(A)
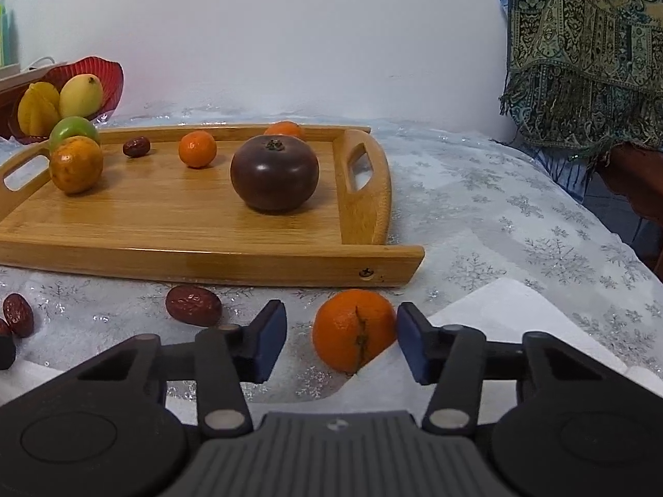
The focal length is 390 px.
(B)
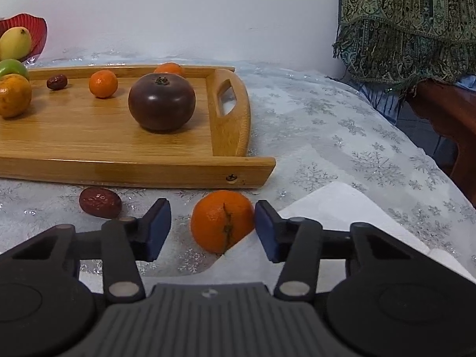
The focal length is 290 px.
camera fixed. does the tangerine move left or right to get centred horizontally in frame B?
right

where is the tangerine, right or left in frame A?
left

